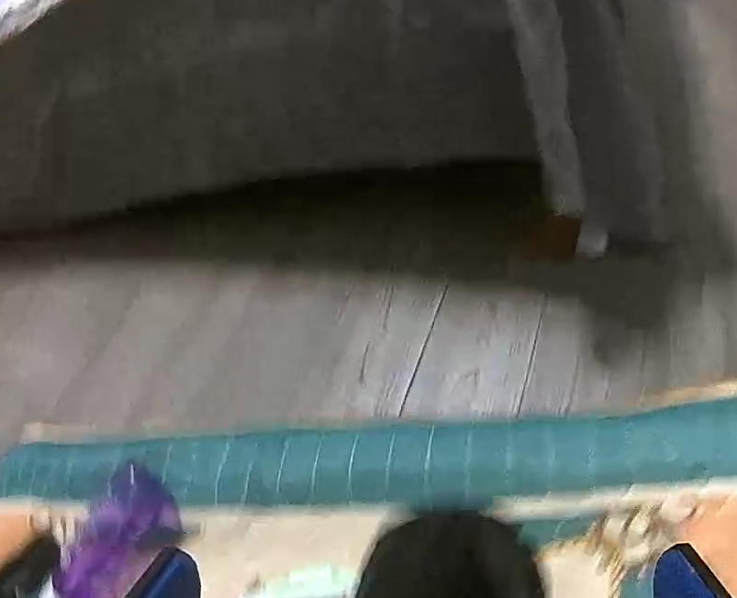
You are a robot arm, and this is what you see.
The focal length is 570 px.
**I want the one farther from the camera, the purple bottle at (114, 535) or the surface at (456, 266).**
The surface at (456, 266)

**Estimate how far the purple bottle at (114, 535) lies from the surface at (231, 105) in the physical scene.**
Approximately 55.7 centimetres

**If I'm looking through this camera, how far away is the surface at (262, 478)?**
Approximately 27.6 centimetres

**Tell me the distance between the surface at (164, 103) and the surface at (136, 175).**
Approximately 16.4 centimetres

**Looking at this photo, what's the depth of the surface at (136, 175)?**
Approximately 83.1 centimetres

